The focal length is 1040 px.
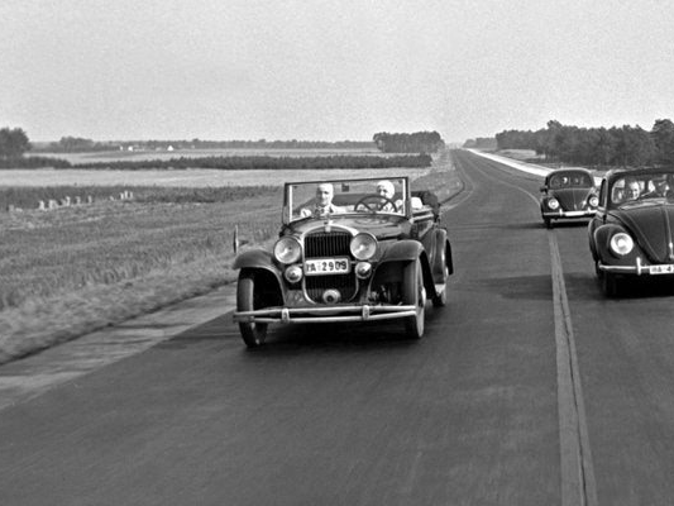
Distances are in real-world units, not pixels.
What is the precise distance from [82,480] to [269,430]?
4.69ft

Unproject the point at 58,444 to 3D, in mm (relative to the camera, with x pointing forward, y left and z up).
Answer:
(6506, 1747, -1204)

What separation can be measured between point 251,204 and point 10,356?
152ft

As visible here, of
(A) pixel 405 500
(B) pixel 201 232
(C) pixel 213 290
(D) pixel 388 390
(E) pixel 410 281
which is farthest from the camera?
(B) pixel 201 232

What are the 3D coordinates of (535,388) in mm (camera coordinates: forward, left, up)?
(7715, -1456, -998)

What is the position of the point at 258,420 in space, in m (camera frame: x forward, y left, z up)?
(7.00, 0.53, -1.13)

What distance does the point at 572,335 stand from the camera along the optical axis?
1021 cm

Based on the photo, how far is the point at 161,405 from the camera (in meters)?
7.64

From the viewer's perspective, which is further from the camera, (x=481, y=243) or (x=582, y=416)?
(x=481, y=243)

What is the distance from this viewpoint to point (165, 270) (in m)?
20.4

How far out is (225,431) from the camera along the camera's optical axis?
668 cm

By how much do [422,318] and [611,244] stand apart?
348 cm

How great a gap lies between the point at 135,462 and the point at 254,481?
0.88 metres

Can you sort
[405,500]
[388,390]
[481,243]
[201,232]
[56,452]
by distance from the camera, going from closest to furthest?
[405,500] → [56,452] → [388,390] → [481,243] → [201,232]

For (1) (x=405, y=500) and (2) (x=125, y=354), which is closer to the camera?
(1) (x=405, y=500)

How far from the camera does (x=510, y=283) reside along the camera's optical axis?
15.1 metres

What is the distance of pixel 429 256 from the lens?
12.0 m

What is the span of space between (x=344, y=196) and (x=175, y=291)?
4543mm

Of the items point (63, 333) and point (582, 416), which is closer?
point (582, 416)

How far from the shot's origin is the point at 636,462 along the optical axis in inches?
220

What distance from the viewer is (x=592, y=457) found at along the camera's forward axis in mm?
5696

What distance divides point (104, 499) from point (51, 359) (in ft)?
17.6

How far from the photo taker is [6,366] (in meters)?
10.1
